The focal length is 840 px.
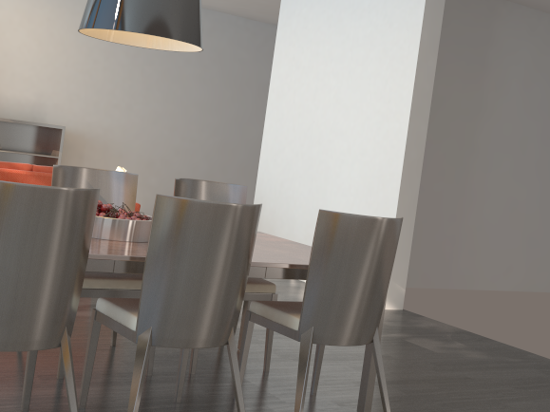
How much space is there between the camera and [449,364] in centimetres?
541

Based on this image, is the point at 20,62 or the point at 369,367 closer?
the point at 369,367

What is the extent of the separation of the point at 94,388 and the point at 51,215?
1.33 m

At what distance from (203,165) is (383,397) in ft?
29.3

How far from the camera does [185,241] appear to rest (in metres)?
3.17

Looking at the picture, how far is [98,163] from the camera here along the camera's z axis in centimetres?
1162

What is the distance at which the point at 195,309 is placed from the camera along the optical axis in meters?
3.25

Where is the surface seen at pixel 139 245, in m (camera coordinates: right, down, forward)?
(-0.58, 0.17, 3.59)

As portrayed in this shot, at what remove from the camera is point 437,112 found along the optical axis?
861 cm

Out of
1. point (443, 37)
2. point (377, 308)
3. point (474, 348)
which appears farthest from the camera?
point (443, 37)

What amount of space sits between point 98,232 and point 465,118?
600cm

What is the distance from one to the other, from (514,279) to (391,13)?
12.3ft

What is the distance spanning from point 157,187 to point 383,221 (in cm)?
882

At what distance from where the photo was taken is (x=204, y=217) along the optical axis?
3163 millimetres

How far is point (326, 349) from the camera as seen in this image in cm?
533

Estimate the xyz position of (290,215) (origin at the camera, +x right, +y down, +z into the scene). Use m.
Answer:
(0.15, 0.09, 8.38)

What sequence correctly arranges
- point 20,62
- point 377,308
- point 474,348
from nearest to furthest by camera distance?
1. point 377,308
2. point 474,348
3. point 20,62

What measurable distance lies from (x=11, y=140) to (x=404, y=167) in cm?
583

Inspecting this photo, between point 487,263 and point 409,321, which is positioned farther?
point 487,263

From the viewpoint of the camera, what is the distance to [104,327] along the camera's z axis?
5.10m

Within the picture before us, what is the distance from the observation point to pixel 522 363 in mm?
5743

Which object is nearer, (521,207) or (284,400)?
(284,400)

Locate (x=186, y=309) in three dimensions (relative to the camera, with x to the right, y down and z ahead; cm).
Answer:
(-34, 40, 324)
